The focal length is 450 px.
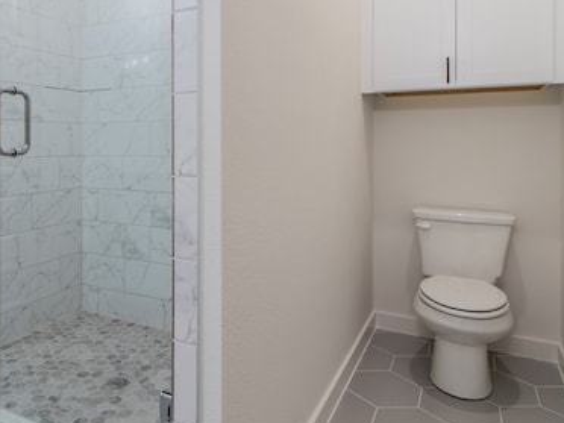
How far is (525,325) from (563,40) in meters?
1.40

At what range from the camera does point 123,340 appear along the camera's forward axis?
236 cm

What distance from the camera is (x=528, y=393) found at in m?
2.24

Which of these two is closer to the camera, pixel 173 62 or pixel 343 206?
pixel 173 62

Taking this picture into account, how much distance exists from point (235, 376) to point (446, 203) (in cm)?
184

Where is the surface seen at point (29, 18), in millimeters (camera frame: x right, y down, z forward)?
(-1364, -1042, 2185)

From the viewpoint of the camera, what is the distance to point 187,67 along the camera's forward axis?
1.02 meters

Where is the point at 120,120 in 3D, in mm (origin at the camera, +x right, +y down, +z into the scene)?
(-926, -520, 2440)

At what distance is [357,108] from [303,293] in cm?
110

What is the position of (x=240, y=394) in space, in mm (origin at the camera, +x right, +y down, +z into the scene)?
(-113, 457, 1177)

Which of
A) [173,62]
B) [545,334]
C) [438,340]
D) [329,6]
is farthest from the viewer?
[545,334]

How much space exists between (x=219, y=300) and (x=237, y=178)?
30 cm

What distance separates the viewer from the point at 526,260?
259 centimetres

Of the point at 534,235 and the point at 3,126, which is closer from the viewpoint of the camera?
the point at 3,126

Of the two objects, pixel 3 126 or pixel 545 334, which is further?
pixel 545 334

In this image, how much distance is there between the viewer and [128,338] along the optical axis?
2371 millimetres

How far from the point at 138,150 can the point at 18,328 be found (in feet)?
3.71

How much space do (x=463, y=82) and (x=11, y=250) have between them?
94.0 inches

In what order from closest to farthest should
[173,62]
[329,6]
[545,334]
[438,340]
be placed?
1. [173,62]
2. [329,6]
3. [438,340]
4. [545,334]

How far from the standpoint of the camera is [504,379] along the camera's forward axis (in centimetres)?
235

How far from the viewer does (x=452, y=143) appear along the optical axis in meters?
2.61

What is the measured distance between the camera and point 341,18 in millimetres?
2009

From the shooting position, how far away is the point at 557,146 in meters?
2.47
